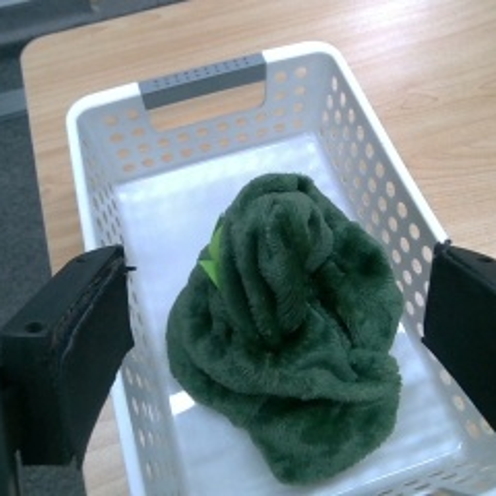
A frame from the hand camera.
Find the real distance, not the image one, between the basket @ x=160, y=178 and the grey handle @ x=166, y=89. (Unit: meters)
0.072 metres

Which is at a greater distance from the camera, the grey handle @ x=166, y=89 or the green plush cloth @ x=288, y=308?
the grey handle

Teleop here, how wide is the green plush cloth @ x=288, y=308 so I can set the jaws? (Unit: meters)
0.126 metres

